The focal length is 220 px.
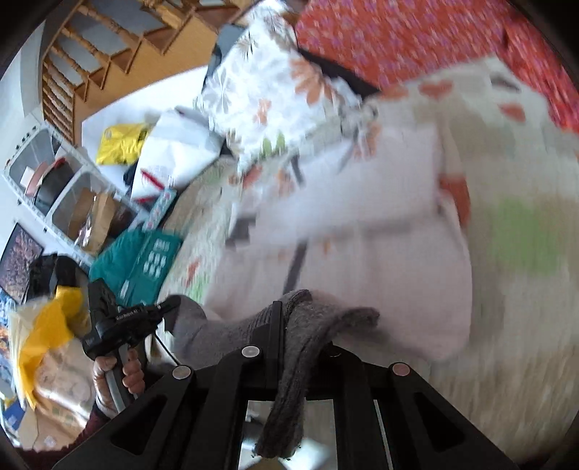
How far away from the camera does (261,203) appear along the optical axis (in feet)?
1.653

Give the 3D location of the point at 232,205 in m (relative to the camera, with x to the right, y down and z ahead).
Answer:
(-0.152, -0.123, 0.607)

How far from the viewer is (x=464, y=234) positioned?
0.169 meters

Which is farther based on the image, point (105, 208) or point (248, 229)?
point (105, 208)

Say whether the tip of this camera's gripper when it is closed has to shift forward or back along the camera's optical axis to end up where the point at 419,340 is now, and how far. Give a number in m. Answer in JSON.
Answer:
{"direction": "forward", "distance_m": 0.023}

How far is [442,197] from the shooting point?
205 mm

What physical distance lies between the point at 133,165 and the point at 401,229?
986 millimetres

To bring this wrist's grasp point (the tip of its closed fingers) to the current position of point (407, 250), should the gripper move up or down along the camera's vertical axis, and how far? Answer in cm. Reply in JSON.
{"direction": "up", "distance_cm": 3.5}

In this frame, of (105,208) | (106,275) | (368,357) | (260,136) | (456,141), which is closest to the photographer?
(368,357)

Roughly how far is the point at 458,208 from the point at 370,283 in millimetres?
133

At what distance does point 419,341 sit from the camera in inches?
5.99

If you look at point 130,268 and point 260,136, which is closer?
point 260,136

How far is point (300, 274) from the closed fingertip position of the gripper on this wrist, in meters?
0.162

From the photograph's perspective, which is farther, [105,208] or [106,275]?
[105,208]

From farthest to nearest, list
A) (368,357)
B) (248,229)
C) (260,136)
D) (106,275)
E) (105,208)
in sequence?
(105,208)
(106,275)
(260,136)
(248,229)
(368,357)

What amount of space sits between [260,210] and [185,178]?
559 millimetres

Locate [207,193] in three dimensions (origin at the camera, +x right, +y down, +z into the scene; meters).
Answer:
(-0.318, -0.223, 0.839)

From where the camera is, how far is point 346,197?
1.007 feet

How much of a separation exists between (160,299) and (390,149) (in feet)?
2.265

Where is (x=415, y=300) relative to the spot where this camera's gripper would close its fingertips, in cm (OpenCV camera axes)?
(11.7, 1.1, 4.5)

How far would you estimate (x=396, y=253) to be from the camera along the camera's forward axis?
215 millimetres

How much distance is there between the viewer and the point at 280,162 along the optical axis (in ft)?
1.822

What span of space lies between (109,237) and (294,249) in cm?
106.0

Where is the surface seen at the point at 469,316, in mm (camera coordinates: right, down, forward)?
(152, 56, 131)

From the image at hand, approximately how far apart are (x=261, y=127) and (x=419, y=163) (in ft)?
1.498

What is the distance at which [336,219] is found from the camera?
11.86 inches

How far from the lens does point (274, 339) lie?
3.59 inches
